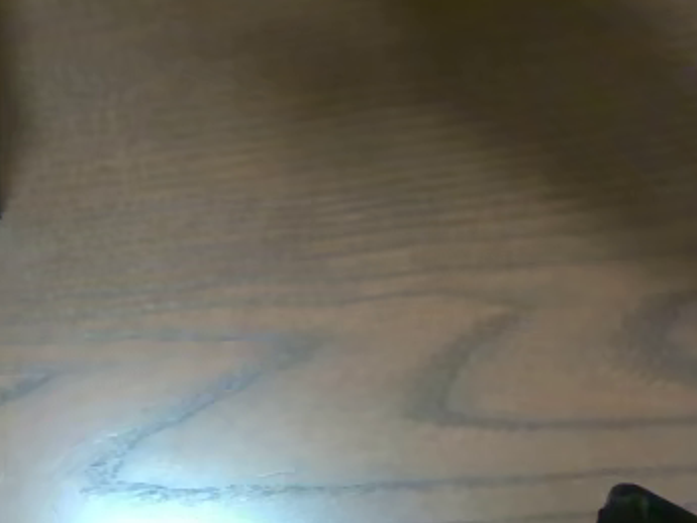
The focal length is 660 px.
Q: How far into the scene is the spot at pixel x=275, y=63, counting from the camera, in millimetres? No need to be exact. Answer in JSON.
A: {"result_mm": 280}
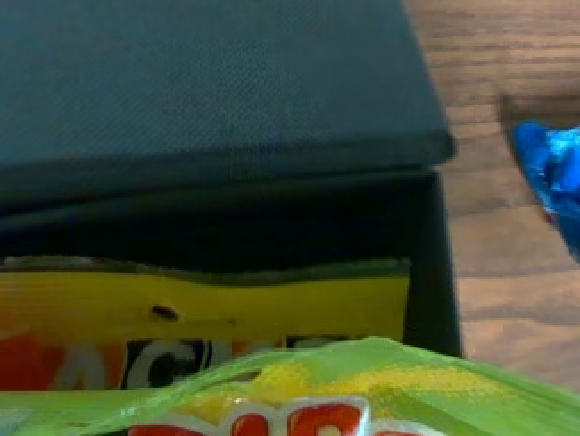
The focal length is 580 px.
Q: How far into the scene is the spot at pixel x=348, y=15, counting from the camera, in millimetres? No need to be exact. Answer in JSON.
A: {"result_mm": 119}
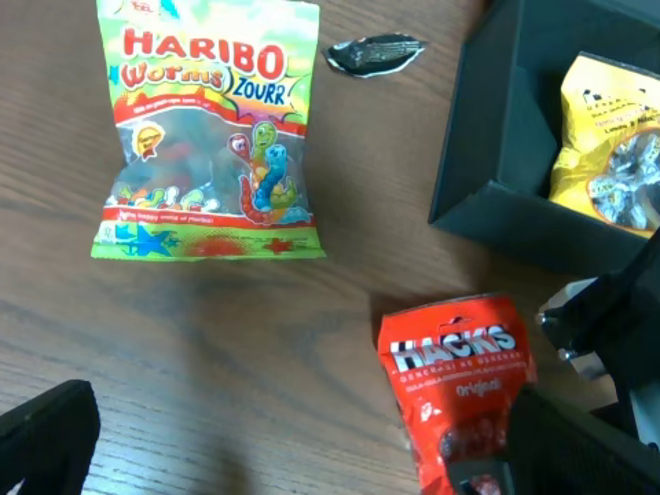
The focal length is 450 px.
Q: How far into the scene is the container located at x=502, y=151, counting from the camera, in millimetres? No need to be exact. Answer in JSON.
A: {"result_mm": 273}
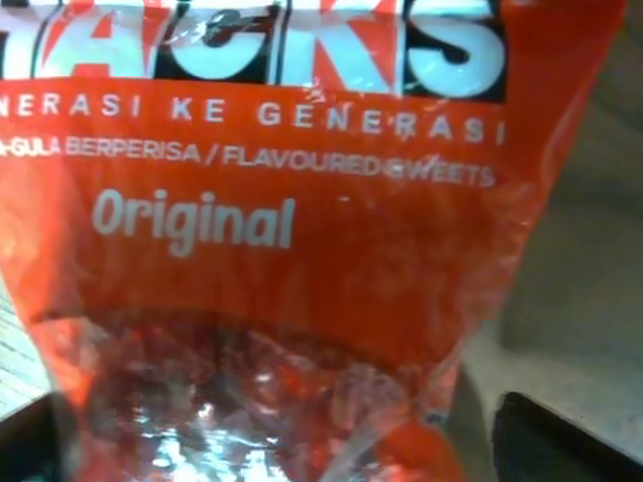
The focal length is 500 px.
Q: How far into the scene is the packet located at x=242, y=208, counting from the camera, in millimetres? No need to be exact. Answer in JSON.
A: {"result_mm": 71}
